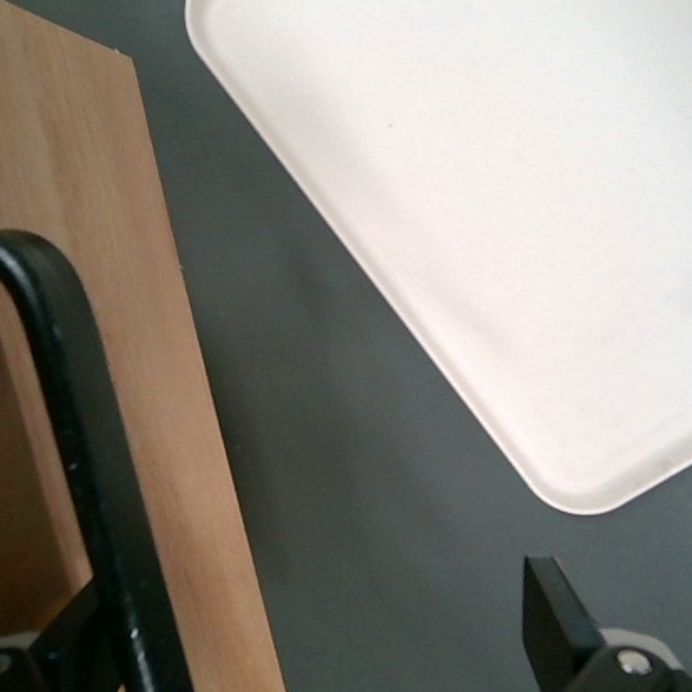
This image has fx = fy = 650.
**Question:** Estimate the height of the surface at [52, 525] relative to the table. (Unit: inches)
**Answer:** Its height is 9.8 in.

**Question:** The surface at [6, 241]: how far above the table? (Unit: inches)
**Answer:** It's 10.5 in up.

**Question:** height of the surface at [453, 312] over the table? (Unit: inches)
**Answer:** Its height is 0.0 in.

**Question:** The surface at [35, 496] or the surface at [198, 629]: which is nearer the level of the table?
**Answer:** It's the surface at [198, 629].

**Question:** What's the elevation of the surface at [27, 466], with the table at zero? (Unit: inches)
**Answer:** Its height is 9.8 in.

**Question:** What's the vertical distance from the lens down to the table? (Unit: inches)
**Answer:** It's 14.5 in up.

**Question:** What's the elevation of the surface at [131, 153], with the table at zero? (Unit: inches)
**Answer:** Its height is 6.6 in.

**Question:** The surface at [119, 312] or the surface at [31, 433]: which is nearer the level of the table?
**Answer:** The surface at [119, 312] is lower.

